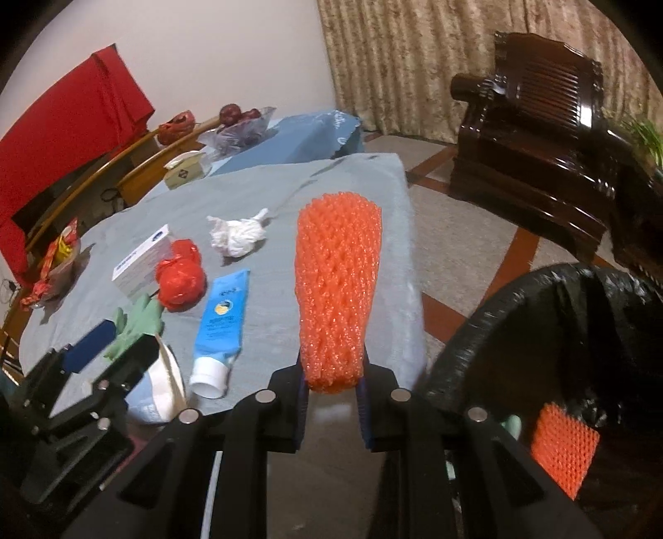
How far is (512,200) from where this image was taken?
0.854 meters

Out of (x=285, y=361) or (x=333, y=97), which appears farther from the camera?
(x=333, y=97)

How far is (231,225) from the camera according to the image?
26.2cm

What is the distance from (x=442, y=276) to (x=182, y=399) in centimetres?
84.5

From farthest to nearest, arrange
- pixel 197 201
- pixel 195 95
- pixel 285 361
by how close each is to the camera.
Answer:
pixel 195 95 → pixel 197 201 → pixel 285 361

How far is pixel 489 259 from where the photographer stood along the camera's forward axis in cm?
82.8

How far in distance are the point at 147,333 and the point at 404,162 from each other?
5.405ft

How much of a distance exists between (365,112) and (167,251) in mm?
2330

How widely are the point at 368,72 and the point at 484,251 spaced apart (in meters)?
1.853

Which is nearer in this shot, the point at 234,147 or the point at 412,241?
the point at 412,241

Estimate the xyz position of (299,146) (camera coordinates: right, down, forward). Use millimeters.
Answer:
(-79, -337, 565)

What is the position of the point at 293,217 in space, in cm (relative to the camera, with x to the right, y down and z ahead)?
(-4.8, -8.2, 31.0)

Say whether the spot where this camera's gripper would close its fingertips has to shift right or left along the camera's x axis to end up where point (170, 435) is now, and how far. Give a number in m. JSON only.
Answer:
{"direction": "left", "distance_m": 0.047}

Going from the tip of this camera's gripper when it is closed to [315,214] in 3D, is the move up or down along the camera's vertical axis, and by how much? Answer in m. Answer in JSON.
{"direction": "up", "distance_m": 0.079}

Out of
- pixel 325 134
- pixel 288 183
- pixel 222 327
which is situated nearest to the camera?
pixel 222 327

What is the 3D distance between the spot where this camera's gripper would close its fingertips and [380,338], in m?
0.040

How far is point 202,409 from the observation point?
16.5 centimetres

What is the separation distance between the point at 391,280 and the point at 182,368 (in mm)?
199

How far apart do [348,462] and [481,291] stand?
81.0 cm

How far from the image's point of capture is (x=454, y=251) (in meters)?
0.889

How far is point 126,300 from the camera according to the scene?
28.9cm

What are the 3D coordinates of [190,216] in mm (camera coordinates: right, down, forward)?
(-257, -121, 403)

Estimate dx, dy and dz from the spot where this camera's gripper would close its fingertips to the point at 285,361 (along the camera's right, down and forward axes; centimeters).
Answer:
(-3.5, 2.2, 5.3)

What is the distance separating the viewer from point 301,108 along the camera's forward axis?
1.867 m

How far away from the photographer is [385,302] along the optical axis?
17.4cm

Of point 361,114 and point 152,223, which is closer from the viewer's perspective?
point 152,223

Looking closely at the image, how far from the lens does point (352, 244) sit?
13.5 centimetres
